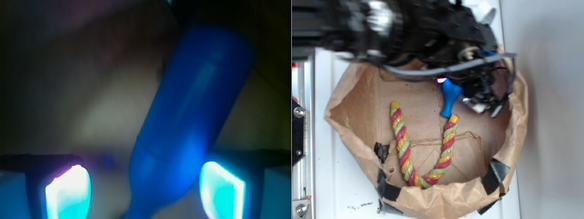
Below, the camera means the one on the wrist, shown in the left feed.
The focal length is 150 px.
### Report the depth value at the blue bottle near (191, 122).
56mm

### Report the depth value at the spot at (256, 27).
81mm

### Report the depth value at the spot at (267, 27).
80mm

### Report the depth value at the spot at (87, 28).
93mm

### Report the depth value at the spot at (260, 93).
83mm

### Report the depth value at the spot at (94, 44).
93mm

